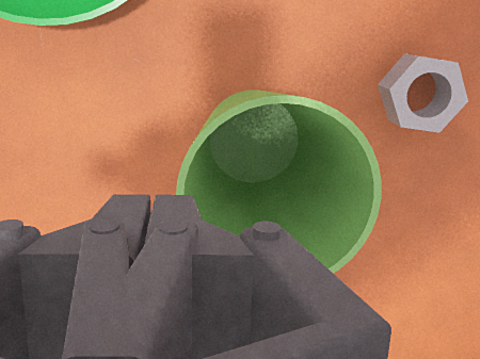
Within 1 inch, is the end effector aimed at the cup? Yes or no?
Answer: no
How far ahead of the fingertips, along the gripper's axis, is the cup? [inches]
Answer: 7.5
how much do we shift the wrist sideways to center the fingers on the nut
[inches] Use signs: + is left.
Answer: -5.6
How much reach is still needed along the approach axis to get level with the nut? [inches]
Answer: 7.5
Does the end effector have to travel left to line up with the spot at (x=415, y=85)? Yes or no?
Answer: no
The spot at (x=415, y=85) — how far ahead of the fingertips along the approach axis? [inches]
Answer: 7.9
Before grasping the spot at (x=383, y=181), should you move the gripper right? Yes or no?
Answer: yes
